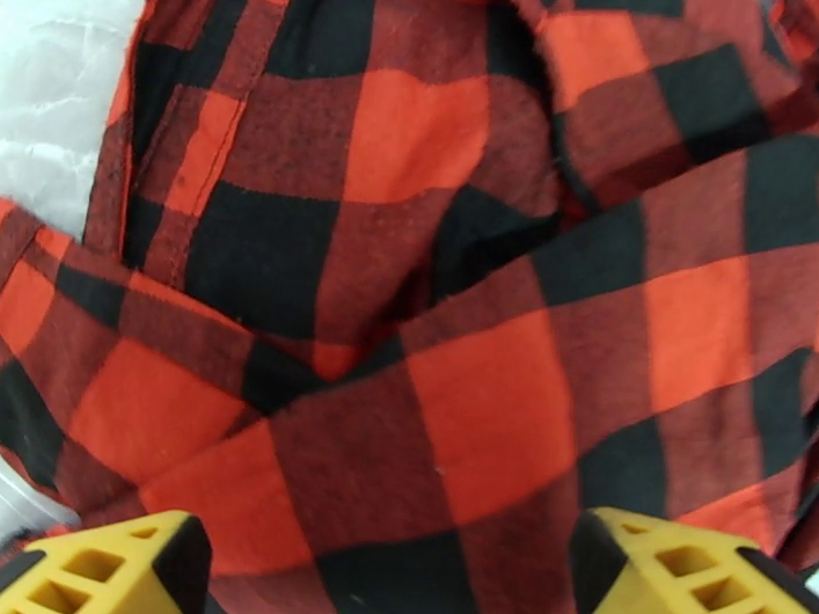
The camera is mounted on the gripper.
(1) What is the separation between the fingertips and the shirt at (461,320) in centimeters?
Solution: about 5.9 cm
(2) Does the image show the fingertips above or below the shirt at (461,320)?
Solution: below
